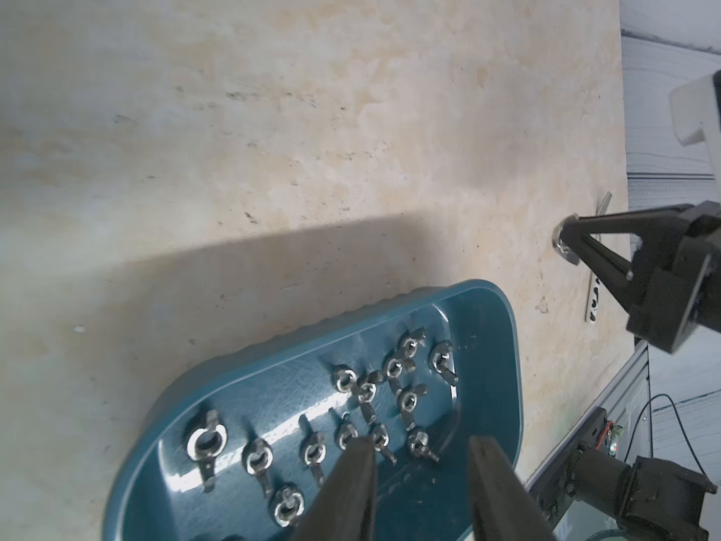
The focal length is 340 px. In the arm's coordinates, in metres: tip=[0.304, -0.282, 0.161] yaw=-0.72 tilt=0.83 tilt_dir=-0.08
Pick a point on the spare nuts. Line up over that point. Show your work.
Spare nuts: at (364, 391)
Spot straight below the gripper: (247, 336)
Error right in the image ≈ 0.078 m
Error up in the image ≈ -0.049 m
Image right, in the arm's axes = (cos(yaw), sin(yaw)) = (cos(-0.72), sin(-0.72)) = (0.752, -0.659)
Image up, in the arm's axes = (-sin(yaw), cos(yaw)) = (0.659, 0.752)
Move = error right × image right + error up × image up = 0.078 × (0.752, -0.659) + (-0.049) × (0.659, 0.752) = (0.026, -0.088) m
Target = tip + move = (0.304, -0.282) + (0.026, -0.088) = (0.330, -0.370) m
Length of the move = √(0.026² + (-0.088)²) = 0.092 m
Lined up before the move (within 0.02 m)? 0.092 ≥ 0.02, so no
